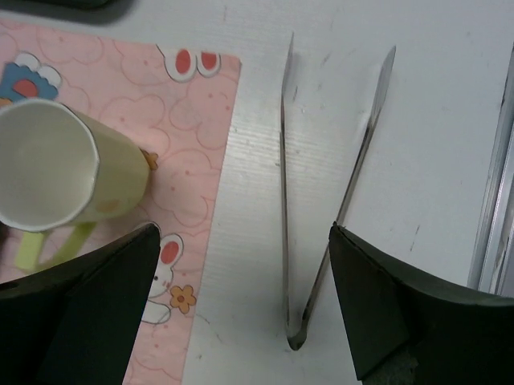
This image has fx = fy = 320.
Along the direction of approach, how far does the pale yellow-green mug lie ahead of the tips? (Unit: inches) Number only.
3.4
Lateral shift needed to align the end effector with the pale yellow-green mug? (Unit: inches) Number only. Use signs: + is left.
+5.4
